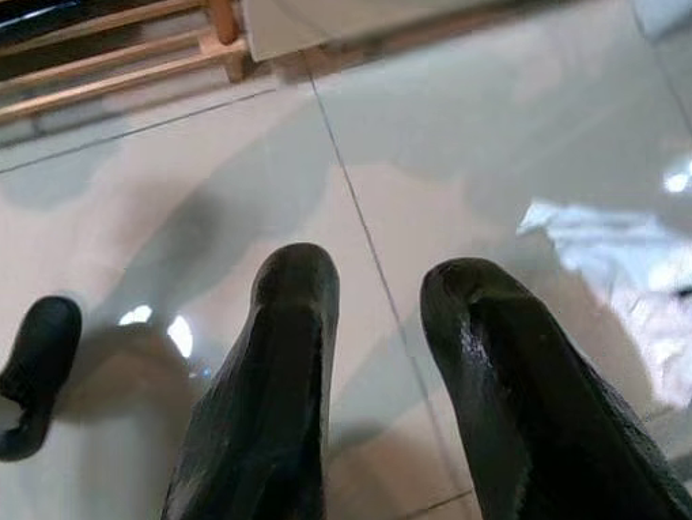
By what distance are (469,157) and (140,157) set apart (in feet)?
1.419

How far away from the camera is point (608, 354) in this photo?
2.352 feet

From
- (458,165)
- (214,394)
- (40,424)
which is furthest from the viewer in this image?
(458,165)

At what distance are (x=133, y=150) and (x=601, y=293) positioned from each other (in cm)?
63.2

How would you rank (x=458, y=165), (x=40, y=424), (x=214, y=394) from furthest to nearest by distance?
(x=458, y=165) → (x=40, y=424) → (x=214, y=394)

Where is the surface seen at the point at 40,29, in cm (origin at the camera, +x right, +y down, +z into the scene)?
(-33.0, -24.9, 57.9)

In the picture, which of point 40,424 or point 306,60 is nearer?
point 40,424

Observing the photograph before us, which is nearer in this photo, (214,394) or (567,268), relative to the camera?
(214,394)

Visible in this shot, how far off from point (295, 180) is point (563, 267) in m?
0.369

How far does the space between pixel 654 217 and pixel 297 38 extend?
1.684 ft

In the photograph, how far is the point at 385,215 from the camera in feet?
2.358

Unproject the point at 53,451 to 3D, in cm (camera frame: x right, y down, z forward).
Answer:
(-34.8, 22.7, 65.6)

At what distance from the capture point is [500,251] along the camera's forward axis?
71.4 cm

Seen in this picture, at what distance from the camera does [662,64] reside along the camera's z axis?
801mm

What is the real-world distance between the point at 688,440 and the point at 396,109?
56.8 centimetres

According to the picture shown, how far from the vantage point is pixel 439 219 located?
0.724m

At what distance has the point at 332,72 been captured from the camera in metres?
0.735

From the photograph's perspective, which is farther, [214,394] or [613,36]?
[613,36]

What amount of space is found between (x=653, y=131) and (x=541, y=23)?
22.2 cm

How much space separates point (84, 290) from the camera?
0.679 m

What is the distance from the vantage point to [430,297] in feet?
0.319

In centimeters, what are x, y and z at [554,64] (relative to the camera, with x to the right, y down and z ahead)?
(29.8, -28.0, 78.0)

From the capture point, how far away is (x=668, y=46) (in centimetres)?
80.8
